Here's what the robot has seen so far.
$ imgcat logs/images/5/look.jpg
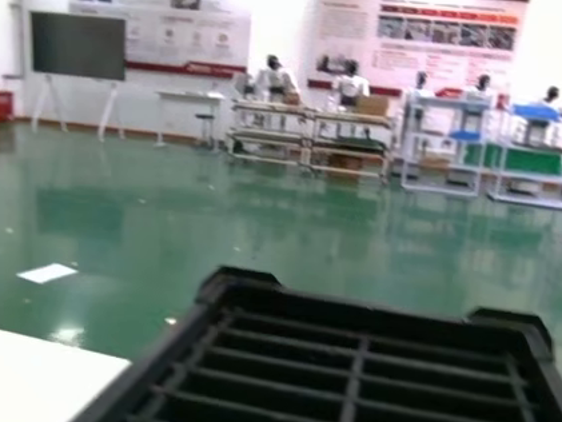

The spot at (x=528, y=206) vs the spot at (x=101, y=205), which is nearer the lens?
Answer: the spot at (x=101, y=205)
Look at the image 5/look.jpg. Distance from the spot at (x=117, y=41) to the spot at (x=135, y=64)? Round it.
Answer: 0.4 m
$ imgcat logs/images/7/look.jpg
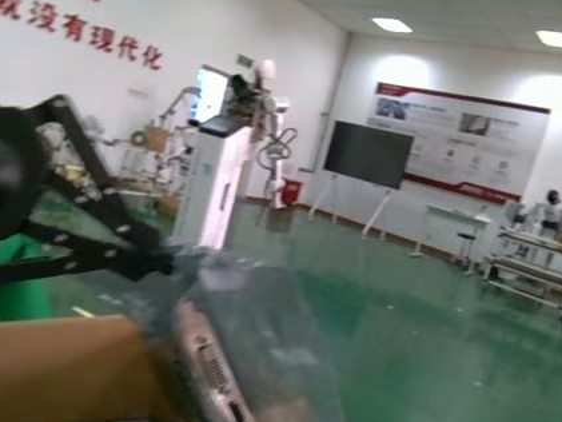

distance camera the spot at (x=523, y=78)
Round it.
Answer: 6.3 m
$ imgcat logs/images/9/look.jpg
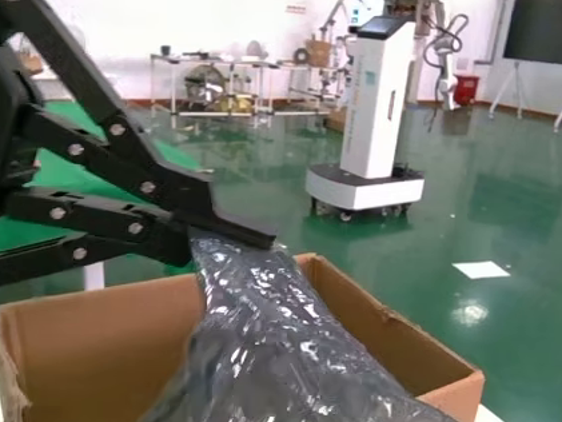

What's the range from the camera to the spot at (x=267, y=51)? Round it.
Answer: 6.1 m
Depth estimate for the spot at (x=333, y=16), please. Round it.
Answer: 6.0 m
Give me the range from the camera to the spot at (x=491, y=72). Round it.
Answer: 7.0 m
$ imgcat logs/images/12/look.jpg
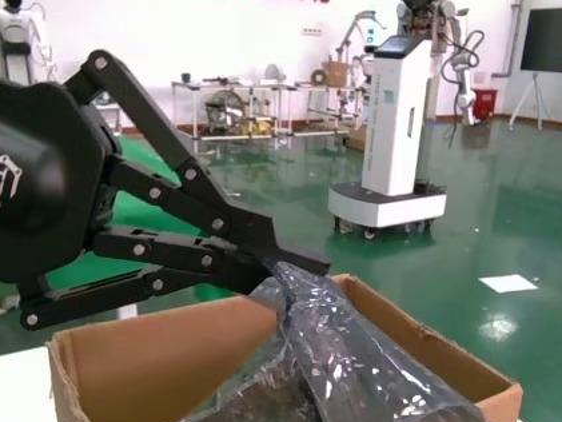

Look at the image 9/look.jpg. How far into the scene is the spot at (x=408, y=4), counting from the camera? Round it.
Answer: 3.1 m
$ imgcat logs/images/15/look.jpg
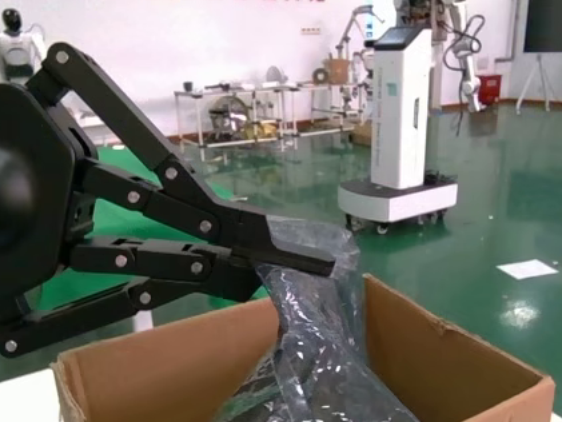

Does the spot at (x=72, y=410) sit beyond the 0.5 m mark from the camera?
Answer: no
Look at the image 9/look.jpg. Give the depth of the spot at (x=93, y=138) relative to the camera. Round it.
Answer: 0.2 m
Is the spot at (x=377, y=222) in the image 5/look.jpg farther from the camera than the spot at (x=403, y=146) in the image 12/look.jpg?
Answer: yes
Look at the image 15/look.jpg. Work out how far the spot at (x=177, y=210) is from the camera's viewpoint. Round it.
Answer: 0.2 m
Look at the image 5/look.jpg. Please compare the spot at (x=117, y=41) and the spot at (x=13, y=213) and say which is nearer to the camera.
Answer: the spot at (x=13, y=213)
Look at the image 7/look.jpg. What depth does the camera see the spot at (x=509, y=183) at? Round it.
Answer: 6.3 m
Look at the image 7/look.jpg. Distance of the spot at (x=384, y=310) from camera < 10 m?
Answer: yes
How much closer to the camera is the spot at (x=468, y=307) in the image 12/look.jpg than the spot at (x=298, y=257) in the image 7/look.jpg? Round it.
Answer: 2.9 m
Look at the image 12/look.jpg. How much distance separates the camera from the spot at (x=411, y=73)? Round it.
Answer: 3.0 m
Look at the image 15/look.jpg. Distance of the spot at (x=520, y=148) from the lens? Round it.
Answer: 5.1 m
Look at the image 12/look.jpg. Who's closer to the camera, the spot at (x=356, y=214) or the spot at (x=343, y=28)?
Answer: the spot at (x=356, y=214)
